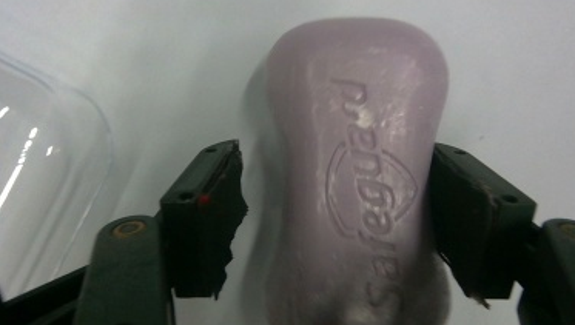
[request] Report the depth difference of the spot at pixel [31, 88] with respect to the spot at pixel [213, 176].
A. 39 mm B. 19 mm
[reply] A
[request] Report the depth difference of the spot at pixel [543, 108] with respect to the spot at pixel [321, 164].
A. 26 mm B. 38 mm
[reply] B
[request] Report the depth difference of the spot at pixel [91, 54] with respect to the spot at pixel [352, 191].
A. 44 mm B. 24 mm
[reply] A
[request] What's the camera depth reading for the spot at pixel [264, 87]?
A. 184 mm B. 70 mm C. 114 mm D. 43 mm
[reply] C
